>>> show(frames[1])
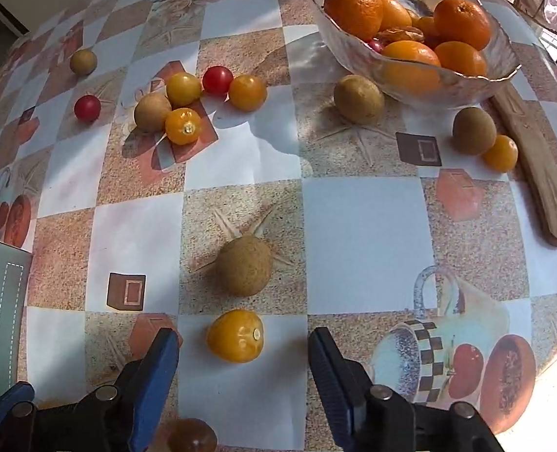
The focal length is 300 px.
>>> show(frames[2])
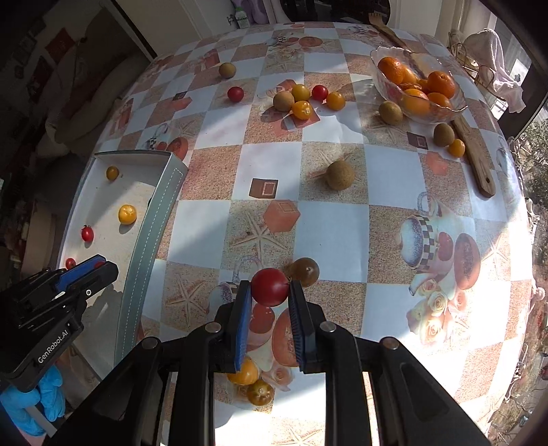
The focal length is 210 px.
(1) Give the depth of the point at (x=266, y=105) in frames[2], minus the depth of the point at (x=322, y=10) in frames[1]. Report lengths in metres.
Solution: 0.10 meters
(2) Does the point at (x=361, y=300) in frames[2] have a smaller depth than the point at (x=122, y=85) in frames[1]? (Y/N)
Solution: Y
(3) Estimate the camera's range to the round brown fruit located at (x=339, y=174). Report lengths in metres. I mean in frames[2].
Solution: 0.16 meters
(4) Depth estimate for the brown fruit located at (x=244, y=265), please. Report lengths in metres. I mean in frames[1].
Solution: 0.12 meters
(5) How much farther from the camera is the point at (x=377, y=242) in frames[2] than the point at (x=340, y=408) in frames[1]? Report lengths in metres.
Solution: 0.09 meters
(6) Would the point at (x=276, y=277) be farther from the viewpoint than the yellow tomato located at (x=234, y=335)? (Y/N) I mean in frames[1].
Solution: Y
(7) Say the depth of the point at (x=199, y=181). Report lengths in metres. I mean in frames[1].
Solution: 0.16 meters
